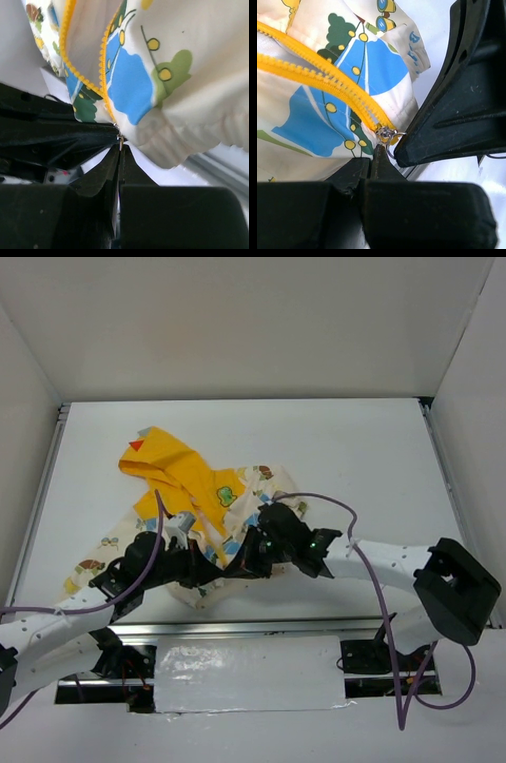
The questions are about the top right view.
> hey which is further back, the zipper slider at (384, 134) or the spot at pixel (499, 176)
the spot at pixel (499, 176)
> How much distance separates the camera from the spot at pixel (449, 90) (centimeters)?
roughly 12.4 cm
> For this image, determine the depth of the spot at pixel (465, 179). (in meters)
roughly 0.386 m
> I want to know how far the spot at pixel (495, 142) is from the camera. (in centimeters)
roughly 12.7 cm
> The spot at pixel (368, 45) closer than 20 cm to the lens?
yep
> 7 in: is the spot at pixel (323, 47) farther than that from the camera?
nope
